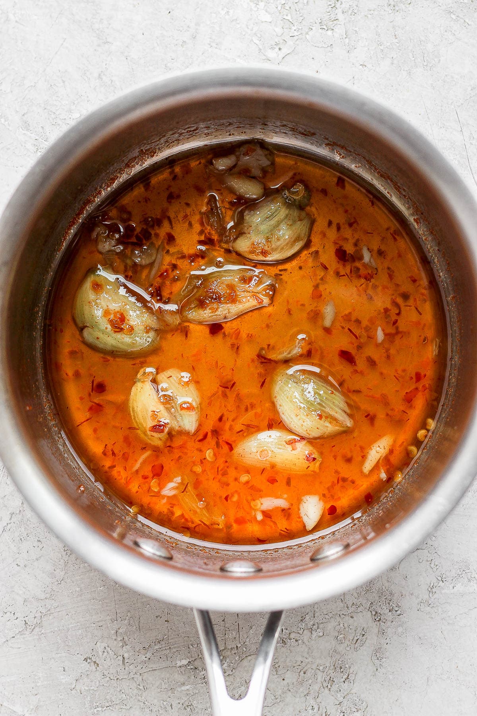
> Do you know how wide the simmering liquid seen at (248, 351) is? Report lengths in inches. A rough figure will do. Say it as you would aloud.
Five inches
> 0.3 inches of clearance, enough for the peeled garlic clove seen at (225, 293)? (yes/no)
No
